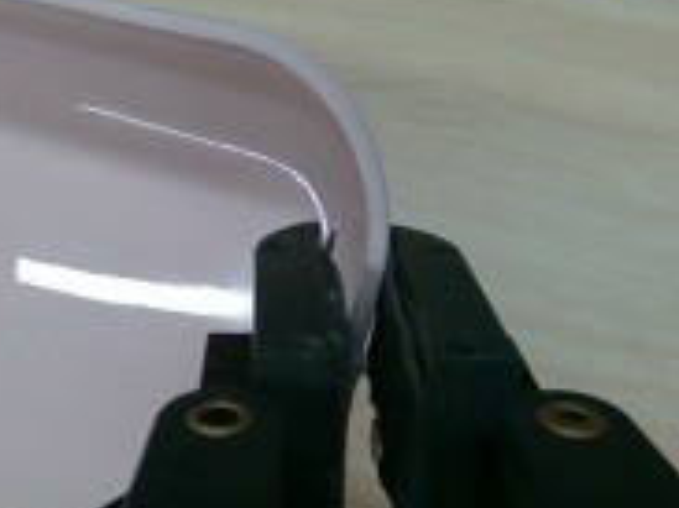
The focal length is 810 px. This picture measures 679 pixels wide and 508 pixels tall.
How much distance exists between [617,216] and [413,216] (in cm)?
6.4

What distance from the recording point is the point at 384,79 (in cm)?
28.5

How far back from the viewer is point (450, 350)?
0.256 ft

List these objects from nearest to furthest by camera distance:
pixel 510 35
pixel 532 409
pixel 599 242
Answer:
pixel 532 409 < pixel 599 242 < pixel 510 35

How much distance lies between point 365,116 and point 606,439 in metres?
0.222

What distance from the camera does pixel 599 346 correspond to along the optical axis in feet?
0.824

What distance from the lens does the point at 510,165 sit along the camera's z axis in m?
0.271

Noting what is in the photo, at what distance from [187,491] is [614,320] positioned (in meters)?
0.214

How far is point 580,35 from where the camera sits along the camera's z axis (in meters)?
0.281

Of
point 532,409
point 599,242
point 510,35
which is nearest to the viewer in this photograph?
point 532,409

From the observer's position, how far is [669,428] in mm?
242

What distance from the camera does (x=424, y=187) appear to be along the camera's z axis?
0.894 ft

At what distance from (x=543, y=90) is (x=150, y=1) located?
0.496ft

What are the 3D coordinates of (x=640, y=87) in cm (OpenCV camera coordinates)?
(9.9, -5.5, 27.3)

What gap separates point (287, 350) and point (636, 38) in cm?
24.0

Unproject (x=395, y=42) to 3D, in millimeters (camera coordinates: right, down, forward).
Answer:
(19, -75, 289)

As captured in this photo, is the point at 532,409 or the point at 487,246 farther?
the point at 487,246

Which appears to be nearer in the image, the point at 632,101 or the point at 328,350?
the point at 328,350

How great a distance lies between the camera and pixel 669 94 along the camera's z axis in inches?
10.66

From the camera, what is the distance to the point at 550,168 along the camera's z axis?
0.882 feet

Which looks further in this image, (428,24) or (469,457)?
(428,24)

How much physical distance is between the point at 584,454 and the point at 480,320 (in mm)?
19

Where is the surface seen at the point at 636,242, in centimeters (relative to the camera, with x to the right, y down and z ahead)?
(9.2, -0.4, 25.9)
